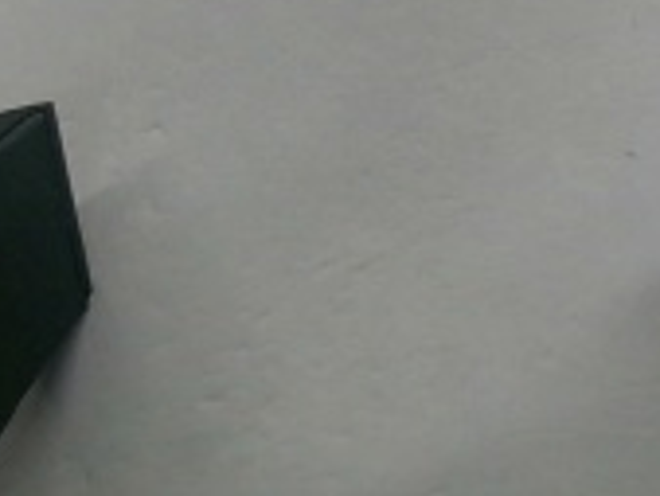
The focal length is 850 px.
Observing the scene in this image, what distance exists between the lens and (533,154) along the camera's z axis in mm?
127

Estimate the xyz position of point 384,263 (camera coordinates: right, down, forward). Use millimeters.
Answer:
(9, 2, 128)

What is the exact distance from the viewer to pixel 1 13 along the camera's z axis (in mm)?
137

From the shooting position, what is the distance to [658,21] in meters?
0.13

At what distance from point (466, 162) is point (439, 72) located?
15 mm

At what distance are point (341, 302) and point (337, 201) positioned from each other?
0.050 ft

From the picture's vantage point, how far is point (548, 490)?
122mm

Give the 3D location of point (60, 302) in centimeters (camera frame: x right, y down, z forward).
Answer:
(-3.3, 0.6, 11.0)

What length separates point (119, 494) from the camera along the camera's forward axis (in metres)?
0.13

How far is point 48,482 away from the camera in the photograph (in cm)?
12.9

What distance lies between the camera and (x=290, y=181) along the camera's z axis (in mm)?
130

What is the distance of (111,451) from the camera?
0.423 ft

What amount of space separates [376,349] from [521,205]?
0.03 meters

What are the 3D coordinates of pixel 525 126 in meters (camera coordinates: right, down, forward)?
(0.030, -0.019, 0.128)

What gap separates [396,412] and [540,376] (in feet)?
0.07

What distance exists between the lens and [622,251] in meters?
0.12

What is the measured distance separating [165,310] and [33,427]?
25 millimetres
